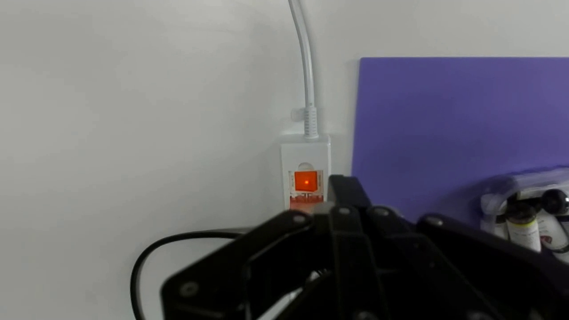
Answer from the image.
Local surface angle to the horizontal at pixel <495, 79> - 1 degree
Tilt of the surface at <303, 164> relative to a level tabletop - 6 degrees
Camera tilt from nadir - 18 degrees
